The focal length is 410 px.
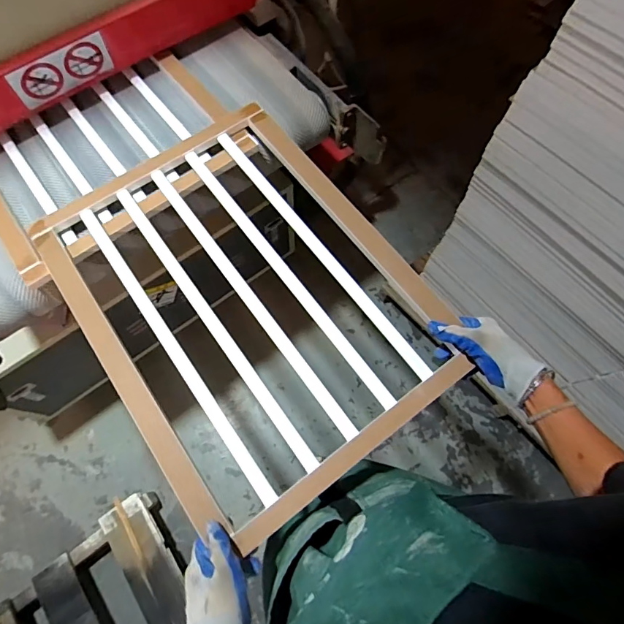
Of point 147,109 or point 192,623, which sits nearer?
point 192,623

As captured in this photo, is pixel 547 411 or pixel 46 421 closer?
pixel 547 411

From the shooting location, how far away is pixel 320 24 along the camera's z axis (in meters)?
0.998

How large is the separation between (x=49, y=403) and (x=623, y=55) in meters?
1.652

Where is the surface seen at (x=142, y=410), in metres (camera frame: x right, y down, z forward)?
(-0.241, 0.136, 0.575)

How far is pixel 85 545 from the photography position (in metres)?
1.291

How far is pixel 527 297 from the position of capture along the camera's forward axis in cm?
102.3

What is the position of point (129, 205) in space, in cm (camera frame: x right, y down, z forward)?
(-32.0, -18.7, 69.8)

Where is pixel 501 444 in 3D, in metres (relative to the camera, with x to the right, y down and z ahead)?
(0.662, 0.462, 1.520)

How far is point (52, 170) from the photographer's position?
760mm

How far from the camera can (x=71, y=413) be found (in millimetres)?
1484

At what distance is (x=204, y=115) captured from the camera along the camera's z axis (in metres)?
0.803

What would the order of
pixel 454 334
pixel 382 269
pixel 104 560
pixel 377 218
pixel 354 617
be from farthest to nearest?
pixel 377 218 > pixel 104 560 > pixel 382 269 > pixel 454 334 > pixel 354 617

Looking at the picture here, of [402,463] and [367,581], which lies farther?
[402,463]

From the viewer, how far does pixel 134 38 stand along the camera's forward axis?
0.833m

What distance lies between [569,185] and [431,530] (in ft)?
2.087

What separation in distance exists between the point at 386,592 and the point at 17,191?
866 millimetres

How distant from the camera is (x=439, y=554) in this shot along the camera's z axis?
0.282 m

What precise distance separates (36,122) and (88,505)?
4.077ft

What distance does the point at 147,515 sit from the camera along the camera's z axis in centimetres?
130.6

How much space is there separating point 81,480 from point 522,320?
1.511 metres

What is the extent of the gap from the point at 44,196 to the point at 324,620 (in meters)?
0.787

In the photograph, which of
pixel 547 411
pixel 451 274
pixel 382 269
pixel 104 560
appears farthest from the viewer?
pixel 104 560
